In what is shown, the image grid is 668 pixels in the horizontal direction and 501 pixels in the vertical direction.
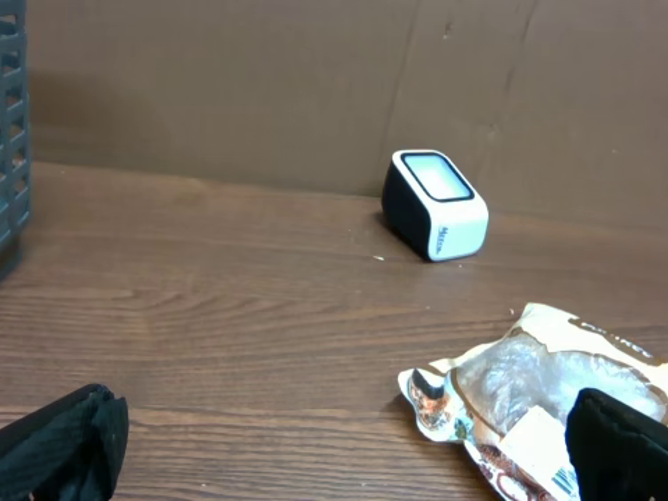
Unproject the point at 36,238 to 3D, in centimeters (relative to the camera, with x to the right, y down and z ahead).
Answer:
(-28.0, -1.1, 42.3)

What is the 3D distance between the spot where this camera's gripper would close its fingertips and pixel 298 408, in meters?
0.223

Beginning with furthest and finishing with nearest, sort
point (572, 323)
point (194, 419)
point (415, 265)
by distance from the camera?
point (415, 265), point (572, 323), point (194, 419)

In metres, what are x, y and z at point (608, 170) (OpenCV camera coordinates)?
(0.403, -0.117, 0.657)

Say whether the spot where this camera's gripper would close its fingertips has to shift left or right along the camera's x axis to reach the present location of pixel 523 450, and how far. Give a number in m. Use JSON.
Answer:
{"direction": "right", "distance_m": 0.114}

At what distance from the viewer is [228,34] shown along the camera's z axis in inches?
20.82

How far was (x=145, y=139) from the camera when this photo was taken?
1.912 feet

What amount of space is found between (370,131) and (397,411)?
392 mm

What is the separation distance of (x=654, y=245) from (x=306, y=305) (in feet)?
1.845

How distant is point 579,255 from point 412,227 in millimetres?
246

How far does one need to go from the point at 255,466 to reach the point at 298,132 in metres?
0.434

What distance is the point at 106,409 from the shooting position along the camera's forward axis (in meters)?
0.092

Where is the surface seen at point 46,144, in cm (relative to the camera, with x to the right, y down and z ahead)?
(-36.7, -13.6, 57.4)

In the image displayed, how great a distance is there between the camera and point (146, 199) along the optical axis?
0.527m

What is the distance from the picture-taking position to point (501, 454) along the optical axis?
26.9cm

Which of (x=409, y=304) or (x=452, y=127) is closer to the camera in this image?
(x=409, y=304)

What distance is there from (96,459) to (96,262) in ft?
1.183

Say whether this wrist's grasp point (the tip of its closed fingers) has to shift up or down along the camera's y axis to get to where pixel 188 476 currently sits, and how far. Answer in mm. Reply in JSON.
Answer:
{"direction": "down", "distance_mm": 93}

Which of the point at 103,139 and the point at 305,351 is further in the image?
the point at 103,139

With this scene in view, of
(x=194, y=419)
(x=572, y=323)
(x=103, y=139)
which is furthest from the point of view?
(x=103, y=139)

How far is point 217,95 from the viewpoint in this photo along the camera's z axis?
562 millimetres

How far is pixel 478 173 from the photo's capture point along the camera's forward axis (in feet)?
2.110

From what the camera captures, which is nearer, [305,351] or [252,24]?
[305,351]

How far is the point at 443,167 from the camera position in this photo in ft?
1.778

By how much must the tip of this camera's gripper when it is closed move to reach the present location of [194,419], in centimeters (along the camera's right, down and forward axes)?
(-8.7, 7.2, 18.8)

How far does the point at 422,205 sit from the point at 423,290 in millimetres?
96

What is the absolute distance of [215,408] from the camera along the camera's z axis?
0.293 m
